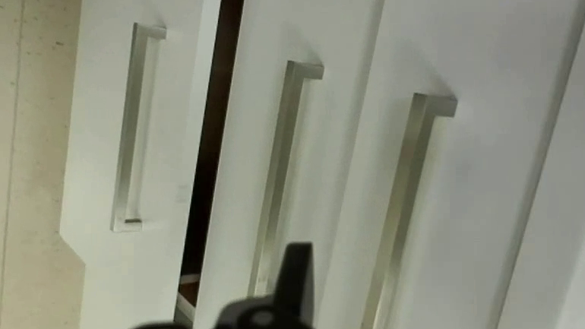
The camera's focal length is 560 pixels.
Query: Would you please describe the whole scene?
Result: The photo shows a tilted, close-up view of white drawer fronts fitted with silvery metal bar handles. One of the drawers appears to be slightly open, leaving a dark gap, and a speckled beige surface runs along the left side. A dark, blurry part of the gripper reaches in from the bottom edge.
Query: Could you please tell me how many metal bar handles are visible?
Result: Three handles
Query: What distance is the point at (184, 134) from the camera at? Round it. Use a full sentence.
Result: The point at (184, 134) lies at roughly 63 centimeters from the camera.
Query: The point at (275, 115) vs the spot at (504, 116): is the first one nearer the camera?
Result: No
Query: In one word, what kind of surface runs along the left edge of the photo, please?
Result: Floor
